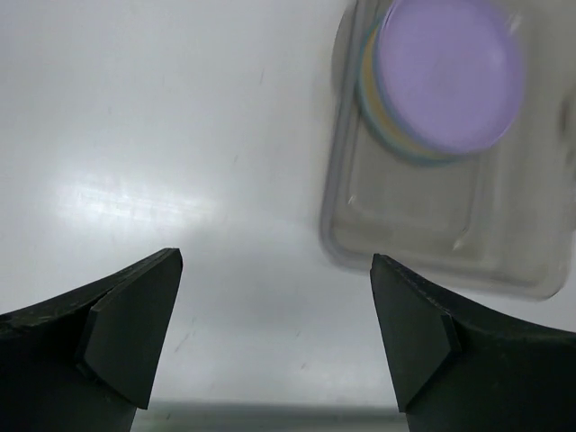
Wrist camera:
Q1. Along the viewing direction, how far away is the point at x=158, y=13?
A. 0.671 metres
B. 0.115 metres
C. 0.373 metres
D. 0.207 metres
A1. C.

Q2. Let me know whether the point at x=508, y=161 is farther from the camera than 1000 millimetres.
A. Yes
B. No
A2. B.

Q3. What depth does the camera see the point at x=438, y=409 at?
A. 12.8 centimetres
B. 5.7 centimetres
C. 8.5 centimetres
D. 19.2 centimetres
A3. C.

